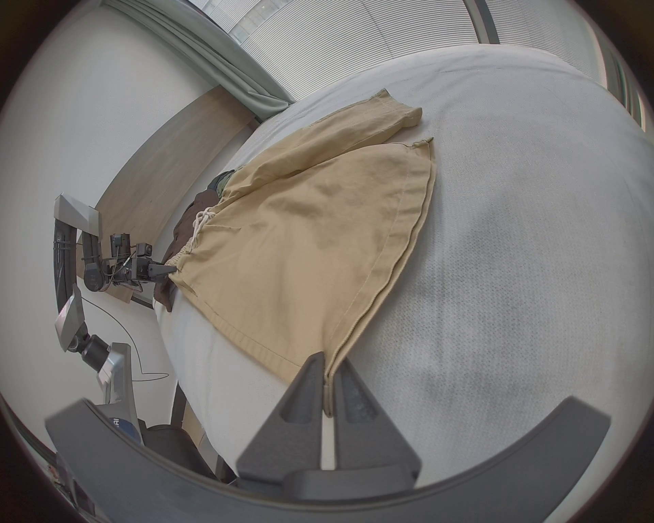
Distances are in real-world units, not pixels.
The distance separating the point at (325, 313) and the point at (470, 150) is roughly 20.0 cm.
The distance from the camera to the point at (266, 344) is 14.1 cm.
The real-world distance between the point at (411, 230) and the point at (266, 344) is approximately 14.9 cm.
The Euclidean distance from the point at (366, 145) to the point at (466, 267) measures 18.3 cm.
